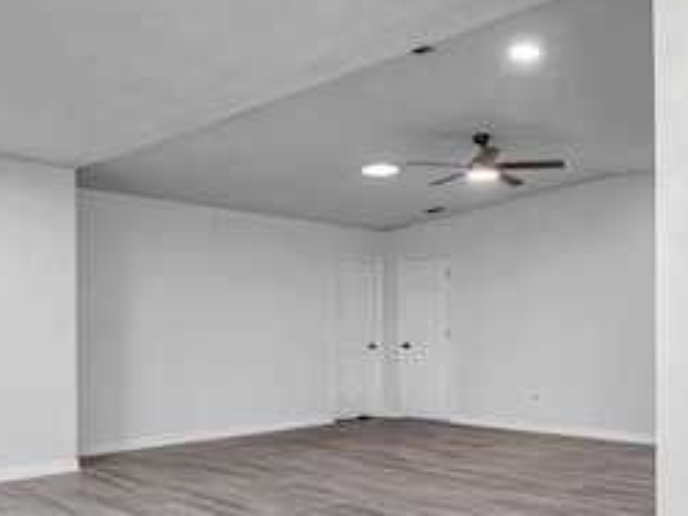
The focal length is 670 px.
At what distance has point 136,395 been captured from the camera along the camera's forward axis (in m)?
7.14

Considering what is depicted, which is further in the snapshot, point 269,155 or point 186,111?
point 269,155

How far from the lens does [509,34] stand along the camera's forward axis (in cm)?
360

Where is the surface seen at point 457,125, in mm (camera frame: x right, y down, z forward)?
(906, -974, 5118)

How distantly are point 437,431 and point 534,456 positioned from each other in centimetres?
186

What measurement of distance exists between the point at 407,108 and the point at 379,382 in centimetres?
524

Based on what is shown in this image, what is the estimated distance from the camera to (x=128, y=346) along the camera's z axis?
7.16 metres

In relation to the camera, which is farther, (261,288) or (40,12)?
(261,288)

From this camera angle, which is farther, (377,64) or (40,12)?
(377,64)

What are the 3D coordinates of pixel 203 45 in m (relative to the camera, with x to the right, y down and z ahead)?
(-0.62, -0.98, 3.48)

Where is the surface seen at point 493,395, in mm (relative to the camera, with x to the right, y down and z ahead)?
(1884, 1726, 7891)

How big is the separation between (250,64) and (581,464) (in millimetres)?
4086

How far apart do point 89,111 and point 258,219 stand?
12.6 feet

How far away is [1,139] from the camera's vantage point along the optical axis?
525cm

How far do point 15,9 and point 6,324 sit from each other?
3225 millimetres

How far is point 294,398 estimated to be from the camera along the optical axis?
8.37m

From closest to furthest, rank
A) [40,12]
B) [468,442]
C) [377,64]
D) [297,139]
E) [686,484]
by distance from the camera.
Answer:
[686,484], [40,12], [377,64], [297,139], [468,442]

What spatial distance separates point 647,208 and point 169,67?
4989 millimetres

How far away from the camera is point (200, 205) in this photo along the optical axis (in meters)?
7.83

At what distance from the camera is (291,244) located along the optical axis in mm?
8591

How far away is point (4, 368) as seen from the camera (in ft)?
18.6

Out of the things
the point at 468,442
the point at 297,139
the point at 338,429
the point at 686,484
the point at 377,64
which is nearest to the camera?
the point at 686,484

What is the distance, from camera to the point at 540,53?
3.84m
